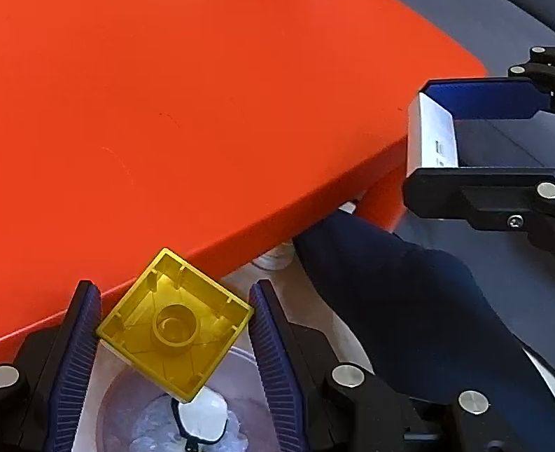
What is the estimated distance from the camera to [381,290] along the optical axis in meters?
0.459

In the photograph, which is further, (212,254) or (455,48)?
(455,48)

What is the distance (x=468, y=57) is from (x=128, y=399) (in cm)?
58.1

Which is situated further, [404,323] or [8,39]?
[404,323]

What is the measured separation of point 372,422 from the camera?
0.071 m

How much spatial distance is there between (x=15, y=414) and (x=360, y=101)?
12.52 inches

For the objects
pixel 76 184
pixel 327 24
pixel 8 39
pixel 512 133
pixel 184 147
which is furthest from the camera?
pixel 512 133

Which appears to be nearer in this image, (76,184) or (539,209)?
(539,209)

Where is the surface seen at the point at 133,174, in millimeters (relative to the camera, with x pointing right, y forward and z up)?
(-82, 234, 29)

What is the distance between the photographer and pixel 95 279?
0.192m

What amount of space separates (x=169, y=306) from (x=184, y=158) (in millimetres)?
153

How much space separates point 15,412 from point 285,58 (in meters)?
0.333

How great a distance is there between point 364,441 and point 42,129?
0.831ft

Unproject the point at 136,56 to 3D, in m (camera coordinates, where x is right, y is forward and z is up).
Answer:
(-0.105, 0.299, 0.130)

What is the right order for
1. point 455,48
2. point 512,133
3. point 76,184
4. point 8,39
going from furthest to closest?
point 512,133, point 455,48, point 8,39, point 76,184

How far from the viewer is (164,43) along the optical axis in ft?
1.040

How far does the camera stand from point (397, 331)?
415mm

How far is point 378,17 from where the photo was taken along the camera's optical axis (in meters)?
0.441

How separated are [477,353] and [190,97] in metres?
0.314

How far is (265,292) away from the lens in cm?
11.4

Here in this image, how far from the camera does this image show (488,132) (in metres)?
0.578

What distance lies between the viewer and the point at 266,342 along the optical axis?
0.102 metres

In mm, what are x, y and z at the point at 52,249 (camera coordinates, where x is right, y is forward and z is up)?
(-111, 194, -13)
